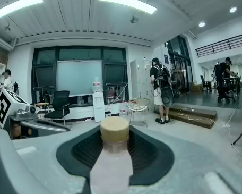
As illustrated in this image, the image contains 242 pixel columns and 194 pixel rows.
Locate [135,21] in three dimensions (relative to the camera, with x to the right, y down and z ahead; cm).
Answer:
(36.9, -174.4, 139.9)

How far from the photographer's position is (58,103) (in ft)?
6.05

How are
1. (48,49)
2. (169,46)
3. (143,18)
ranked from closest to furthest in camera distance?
(143,18)
(48,49)
(169,46)

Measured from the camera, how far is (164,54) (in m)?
3.43

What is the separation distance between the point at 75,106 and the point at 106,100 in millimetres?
1141

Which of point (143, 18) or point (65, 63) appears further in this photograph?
point (65, 63)

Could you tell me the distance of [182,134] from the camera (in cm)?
135.1

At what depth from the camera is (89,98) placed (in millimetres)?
2729

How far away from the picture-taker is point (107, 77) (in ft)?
9.49

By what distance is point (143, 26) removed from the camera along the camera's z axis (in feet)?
6.44

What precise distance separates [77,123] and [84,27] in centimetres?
294.5

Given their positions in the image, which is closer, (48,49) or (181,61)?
(48,49)

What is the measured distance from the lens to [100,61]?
9.044ft

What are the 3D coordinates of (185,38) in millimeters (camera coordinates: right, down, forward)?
(5003, -4185, 4250)

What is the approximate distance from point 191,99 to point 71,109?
14.462ft

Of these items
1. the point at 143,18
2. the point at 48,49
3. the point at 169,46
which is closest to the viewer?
the point at 143,18

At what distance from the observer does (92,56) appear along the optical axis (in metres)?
2.64

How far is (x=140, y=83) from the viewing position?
2.46m

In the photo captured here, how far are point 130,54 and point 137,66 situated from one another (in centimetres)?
74.8

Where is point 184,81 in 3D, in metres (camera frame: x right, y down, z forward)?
(3.586, -0.760, 3.809)

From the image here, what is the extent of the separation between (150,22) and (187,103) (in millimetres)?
2878

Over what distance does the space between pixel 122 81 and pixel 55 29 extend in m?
2.99

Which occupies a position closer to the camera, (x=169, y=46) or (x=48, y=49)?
(x=48, y=49)
